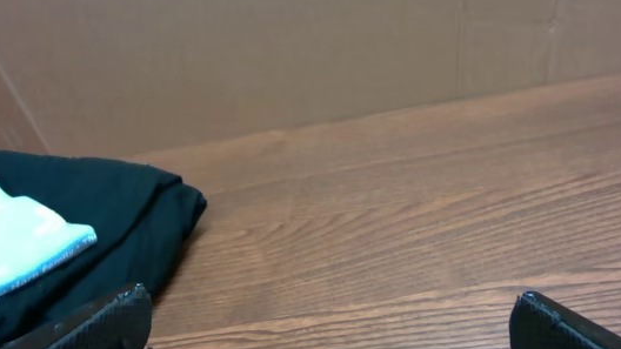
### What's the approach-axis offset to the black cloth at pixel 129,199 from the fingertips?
It's 229 millimeters.

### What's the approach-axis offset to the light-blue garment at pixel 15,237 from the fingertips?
It's 167 millimeters.

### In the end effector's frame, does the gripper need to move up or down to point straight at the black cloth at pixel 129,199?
For pointing at the black cloth at pixel 129,199, the required vertical shift in the gripper's frame is down.

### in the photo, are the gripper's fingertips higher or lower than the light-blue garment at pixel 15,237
In the photo, the gripper's fingertips appear lower than the light-blue garment at pixel 15,237.

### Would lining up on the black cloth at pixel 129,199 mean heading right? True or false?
False.

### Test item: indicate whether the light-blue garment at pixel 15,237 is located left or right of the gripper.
The answer is left.

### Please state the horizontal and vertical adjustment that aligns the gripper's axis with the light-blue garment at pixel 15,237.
Go 244 millimeters to the left and 103 millimeters down.

